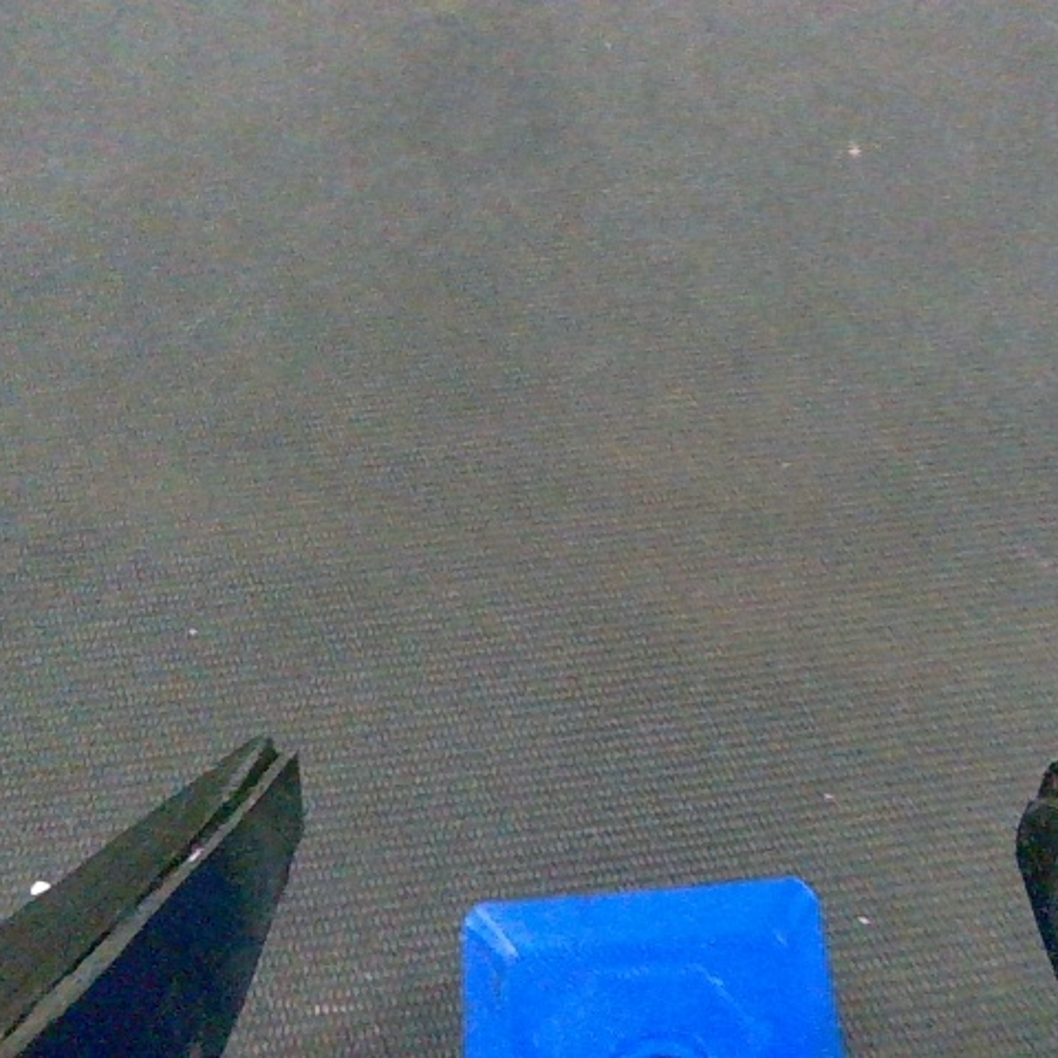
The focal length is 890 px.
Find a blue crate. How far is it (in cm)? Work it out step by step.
Pixel: (704, 970)
Endpoints: (463, 967), (827, 967)
Size in pixels = 827 - 463 = 364 px
Physical size ≈ 4.3 cm
Distance from the camera = focal length * physical size / size in pixels = 890 * 4.3 / 364 = 10.5 cm
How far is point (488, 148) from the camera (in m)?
0.28
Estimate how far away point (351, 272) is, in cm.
25.2
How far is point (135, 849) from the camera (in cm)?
8.0
